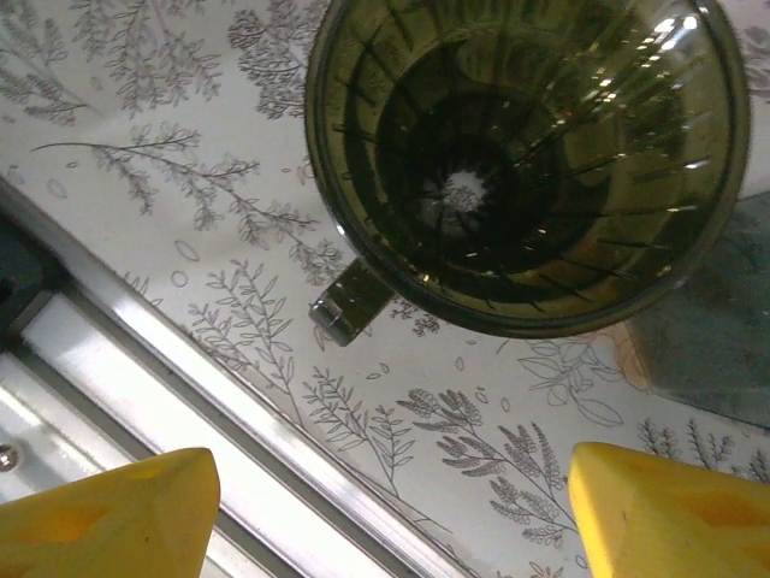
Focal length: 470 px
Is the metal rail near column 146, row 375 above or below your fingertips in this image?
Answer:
above
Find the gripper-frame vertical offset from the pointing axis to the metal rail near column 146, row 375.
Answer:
3.6 cm down
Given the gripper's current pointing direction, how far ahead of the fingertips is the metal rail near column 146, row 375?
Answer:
8.2 cm
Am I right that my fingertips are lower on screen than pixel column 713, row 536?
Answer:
no
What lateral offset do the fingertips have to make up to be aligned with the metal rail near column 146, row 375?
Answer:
9.5 cm to the left
